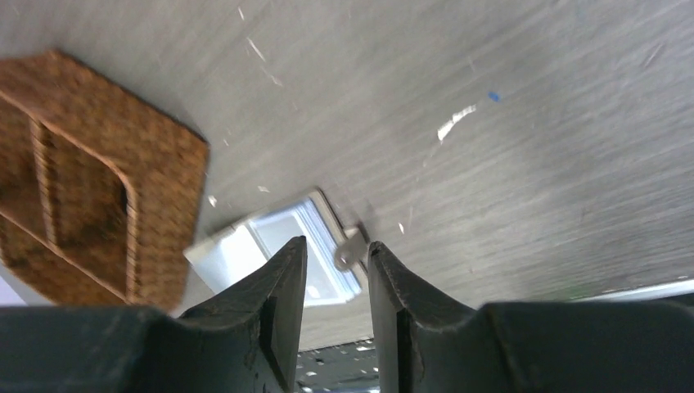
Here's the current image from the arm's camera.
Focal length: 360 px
Q: lateral offset of the brown wicker divided basket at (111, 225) from the end effector's fingertips. 25.2 centimetres left
Would a 33 centimetres advance of the TCP along its approach vector fall short of the brown wicker divided basket? Answer yes or no. No
